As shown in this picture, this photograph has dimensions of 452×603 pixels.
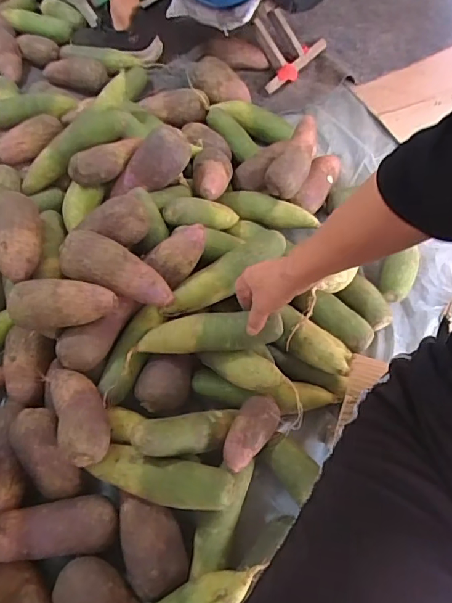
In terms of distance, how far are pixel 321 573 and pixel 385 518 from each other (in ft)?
0.19

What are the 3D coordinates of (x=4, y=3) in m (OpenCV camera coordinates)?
(-0.612, -0.817, 1.274)

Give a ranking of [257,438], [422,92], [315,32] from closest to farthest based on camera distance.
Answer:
[257,438] → [422,92] → [315,32]

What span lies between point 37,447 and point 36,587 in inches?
6.87

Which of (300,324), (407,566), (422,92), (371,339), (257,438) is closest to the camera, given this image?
(407,566)

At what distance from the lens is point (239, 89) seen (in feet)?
3.46

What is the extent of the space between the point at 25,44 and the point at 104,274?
2.868 feet

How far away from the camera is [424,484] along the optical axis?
30.9 centimetres

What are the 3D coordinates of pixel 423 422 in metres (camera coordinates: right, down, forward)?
(0.153, 0.095, 0.342)

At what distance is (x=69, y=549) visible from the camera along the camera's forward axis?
1.828 ft

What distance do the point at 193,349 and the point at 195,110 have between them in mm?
613

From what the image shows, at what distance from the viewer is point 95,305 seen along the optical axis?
0.63m

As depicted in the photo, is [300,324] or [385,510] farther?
[300,324]

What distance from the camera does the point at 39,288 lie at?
0.62 meters

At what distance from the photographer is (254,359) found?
62.6 centimetres

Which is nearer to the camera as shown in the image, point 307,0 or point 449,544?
point 449,544

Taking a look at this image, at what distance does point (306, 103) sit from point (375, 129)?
0.580ft

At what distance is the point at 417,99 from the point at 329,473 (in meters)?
1.05

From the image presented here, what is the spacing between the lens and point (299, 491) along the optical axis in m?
0.60

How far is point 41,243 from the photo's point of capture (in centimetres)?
71.6

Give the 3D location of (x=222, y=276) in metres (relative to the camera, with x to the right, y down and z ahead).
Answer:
(-0.005, -0.036, 0.672)

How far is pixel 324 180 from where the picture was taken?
889mm
